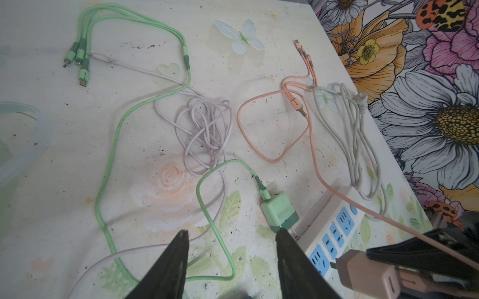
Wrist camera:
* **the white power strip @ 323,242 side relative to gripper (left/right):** right
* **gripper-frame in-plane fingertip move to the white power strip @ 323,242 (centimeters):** 14.0 to the right / 15.4 down
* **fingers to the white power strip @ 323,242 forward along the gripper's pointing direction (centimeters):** 10.4
